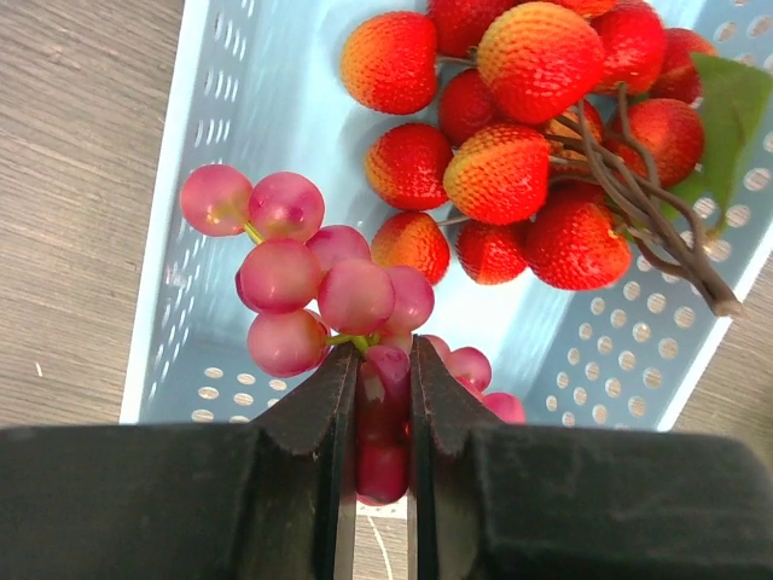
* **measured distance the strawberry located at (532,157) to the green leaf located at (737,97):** 0.085 m
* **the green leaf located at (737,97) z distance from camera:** 0.172 m
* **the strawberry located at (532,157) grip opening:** 0.035 m
